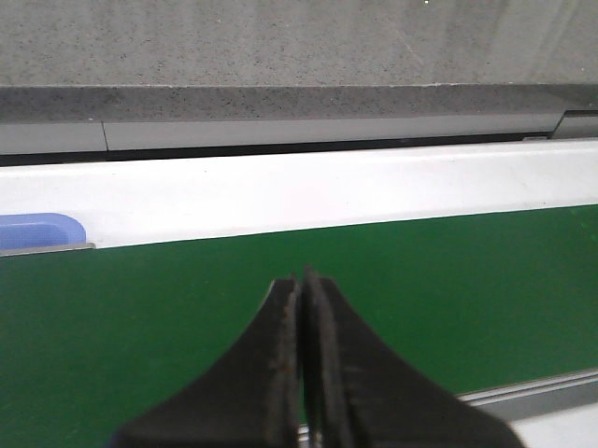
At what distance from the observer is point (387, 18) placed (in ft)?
2.047

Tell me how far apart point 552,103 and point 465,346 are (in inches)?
16.03

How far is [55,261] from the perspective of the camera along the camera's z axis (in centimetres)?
32.3

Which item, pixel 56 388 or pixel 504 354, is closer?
pixel 56 388

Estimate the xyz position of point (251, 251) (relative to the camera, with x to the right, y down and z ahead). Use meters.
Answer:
(-0.037, 0.037, 0.349)

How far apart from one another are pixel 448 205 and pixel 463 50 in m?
0.210

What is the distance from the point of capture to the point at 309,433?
0.326ft

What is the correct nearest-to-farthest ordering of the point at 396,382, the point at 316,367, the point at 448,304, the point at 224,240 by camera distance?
1. the point at 396,382
2. the point at 316,367
3. the point at 448,304
4. the point at 224,240

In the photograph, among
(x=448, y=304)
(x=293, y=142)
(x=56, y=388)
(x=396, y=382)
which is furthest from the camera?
(x=293, y=142)

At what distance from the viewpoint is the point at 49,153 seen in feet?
1.642

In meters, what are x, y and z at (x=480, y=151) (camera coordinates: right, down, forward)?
(0.229, -0.065, 0.582)

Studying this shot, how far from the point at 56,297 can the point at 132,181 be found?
201 mm

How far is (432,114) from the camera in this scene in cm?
55.4

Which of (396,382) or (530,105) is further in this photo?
(530,105)

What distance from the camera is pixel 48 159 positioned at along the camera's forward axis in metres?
0.504

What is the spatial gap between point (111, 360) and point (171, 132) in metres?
0.287

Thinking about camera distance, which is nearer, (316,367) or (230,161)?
(316,367)

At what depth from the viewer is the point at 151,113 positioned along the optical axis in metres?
0.473

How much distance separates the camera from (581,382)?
313 millimetres

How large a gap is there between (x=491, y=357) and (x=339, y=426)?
0.272 m

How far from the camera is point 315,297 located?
0.349ft

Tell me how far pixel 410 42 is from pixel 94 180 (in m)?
0.408

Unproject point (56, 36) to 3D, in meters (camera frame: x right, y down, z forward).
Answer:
(-0.262, -0.180, 0.499)
